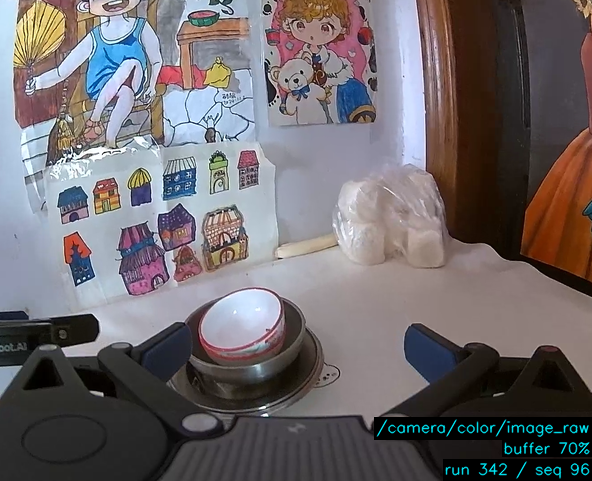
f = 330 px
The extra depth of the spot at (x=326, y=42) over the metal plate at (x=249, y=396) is 265 mm.
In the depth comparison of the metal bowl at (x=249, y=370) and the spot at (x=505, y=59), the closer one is the metal bowl at (x=249, y=370).
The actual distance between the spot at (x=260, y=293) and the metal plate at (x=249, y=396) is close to 110 mm.
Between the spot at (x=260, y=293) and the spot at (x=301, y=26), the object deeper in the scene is the spot at (x=301, y=26).
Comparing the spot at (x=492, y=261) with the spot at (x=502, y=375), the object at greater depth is the spot at (x=492, y=261).
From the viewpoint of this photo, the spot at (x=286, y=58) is 511 mm away.
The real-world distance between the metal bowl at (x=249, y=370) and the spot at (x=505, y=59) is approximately 849 mm.
